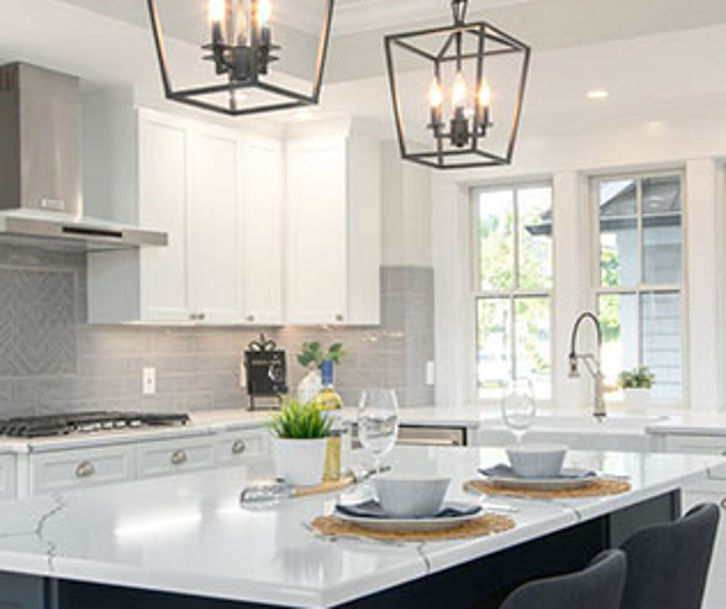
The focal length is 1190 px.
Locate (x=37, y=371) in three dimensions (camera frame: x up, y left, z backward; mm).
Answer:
(-290, 1413, -5152)

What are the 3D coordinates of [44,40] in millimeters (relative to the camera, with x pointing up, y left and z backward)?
(986, 1191, -4469)

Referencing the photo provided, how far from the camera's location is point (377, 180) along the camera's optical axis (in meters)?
6.19

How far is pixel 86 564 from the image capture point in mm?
1798

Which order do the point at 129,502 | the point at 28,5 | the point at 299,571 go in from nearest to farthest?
1. the point at 299,571
2. the point at 129,502
3. the point at 28,5

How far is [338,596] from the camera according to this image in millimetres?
1639

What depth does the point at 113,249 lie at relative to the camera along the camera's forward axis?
17.4 feet

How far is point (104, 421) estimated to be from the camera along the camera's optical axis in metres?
4.80

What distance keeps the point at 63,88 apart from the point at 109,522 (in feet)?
10.0

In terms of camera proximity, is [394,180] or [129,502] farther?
[394,180]

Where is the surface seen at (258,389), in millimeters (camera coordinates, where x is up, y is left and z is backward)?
(-446, 548, -6226)

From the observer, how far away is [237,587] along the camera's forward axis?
1684 millimetres

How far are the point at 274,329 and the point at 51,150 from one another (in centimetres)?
216

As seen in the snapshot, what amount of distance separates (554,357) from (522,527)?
4123 mm

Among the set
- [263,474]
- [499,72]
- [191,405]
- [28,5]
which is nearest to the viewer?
[263,474]

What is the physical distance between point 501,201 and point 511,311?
60cm

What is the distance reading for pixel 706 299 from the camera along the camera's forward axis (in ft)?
18.8

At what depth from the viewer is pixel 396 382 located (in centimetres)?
628

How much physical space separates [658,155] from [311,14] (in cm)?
188

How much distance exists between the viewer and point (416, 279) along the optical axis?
6.43 metres

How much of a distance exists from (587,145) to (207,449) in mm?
2480

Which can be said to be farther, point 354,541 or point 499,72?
point 499,72

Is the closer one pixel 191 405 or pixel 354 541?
pixel 354 541
